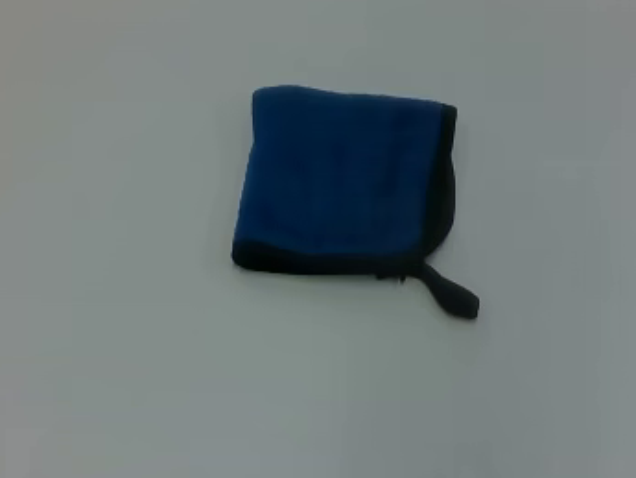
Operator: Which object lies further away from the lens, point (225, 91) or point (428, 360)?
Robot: point (225, 91)
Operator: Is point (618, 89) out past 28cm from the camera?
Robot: yes
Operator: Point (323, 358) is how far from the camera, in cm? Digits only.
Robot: 53.4
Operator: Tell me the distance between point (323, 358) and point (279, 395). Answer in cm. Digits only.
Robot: 2.9
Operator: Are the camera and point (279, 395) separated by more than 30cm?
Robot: yes
